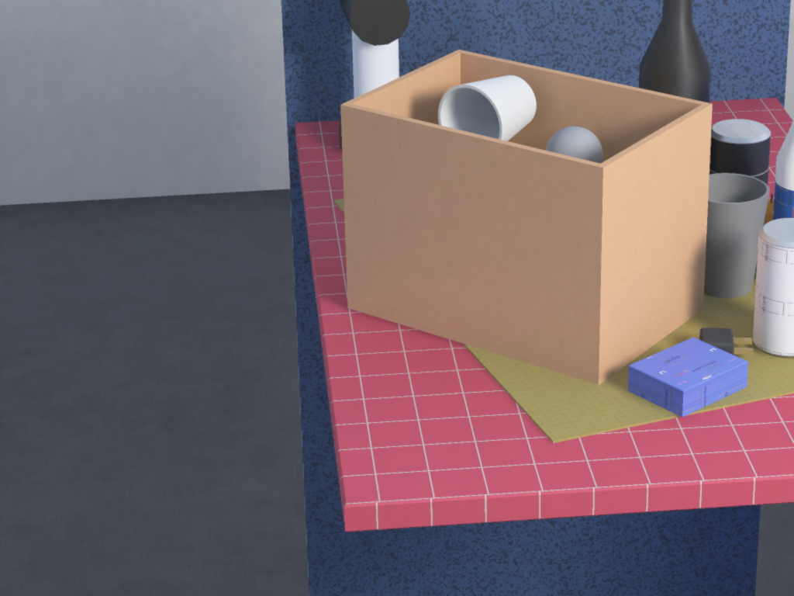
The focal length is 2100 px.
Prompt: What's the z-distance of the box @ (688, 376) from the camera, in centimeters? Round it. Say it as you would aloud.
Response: One hundred ninety-three centimetres.

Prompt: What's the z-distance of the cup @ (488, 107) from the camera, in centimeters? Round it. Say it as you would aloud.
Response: Two hundred fifteen centimetres.

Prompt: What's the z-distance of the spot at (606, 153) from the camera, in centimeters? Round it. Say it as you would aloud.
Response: Two hundred twelve centimetres.

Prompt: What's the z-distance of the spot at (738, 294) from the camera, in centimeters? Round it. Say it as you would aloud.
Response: Two hundred fifteen centimetres.

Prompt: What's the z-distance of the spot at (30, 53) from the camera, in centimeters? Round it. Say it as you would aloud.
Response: Four hundred thirty-seven centimetres.

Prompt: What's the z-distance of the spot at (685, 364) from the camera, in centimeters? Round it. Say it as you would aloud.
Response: One hundred ninety-six centimetres.

